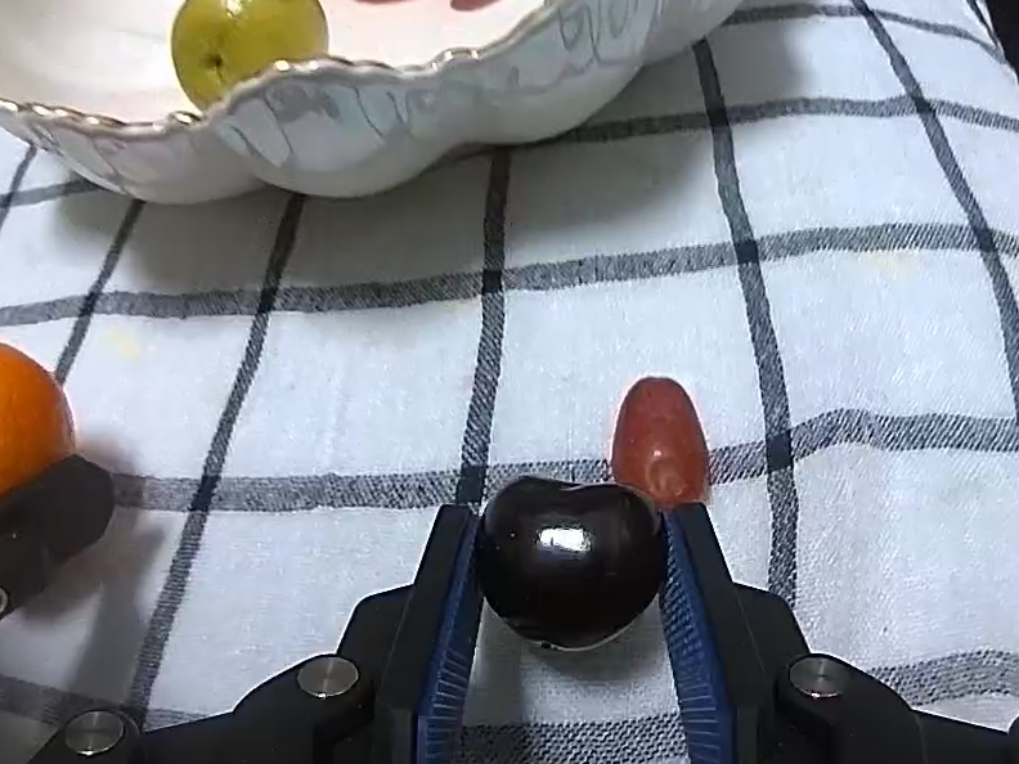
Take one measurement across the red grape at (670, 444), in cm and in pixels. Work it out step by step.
True span ≈ 1.8 cm
Edge pixels: (611, 444), (706, 444)
Apparent span = 706 − 611 = 95 px
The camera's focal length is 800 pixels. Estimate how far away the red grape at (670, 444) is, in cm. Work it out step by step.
Depth = focal length × true span / apparent span = 800 × 1.8 / 95 = 15.2 cm
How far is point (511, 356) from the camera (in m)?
0.18
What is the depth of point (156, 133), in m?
0.15
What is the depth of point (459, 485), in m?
0.16
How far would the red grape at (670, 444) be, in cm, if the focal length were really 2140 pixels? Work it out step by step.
Depth = focal length × true span / apparent span = 2140 × 1.8 / 95 = 40.5 cm
